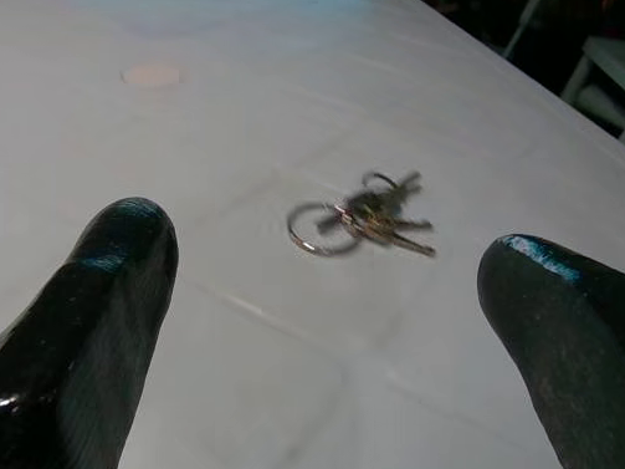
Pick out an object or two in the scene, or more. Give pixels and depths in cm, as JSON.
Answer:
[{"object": "keys", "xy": [358, 218], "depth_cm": 28.4}]

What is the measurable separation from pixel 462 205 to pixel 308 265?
0.117 meters

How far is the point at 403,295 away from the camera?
24.6cm

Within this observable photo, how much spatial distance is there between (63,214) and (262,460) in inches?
6.32

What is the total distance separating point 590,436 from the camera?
2.88 inches

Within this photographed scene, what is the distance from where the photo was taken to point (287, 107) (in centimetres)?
38.4

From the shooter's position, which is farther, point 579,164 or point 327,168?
point 579,164

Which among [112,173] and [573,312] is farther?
[112,173]

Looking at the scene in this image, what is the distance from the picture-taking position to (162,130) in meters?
0.331

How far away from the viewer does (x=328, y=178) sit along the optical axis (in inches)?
12.40

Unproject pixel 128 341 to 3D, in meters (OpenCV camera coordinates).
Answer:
(-0.027, 0.016, 0.075)

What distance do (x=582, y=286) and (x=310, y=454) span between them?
13.0cm

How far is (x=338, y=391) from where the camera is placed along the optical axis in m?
0.201

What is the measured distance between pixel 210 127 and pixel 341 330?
7.30 inches

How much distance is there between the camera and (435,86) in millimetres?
466

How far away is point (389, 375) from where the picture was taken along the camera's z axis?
21.0 centimetres

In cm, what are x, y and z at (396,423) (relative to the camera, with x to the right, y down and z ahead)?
(3.2, 7.1, 19.4)

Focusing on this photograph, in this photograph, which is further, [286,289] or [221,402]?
[286,289]
